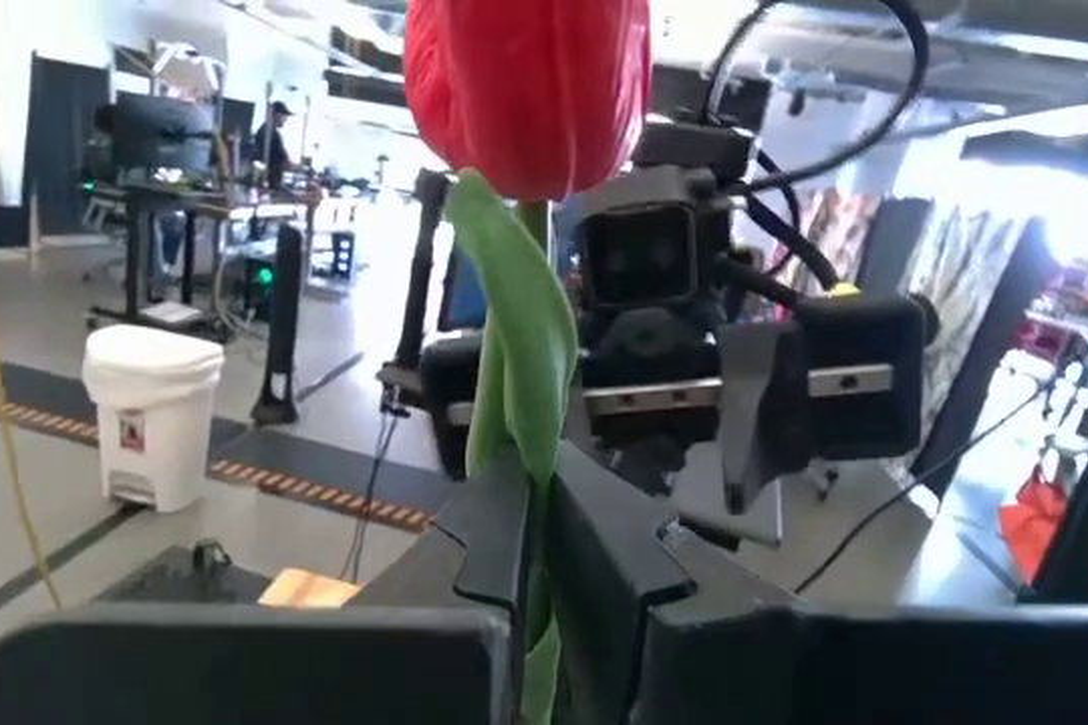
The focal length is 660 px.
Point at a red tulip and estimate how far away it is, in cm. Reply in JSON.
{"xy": [524, 69], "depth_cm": 7.5}
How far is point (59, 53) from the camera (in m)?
5.009
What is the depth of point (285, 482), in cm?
275.2
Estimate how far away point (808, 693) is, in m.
0.036
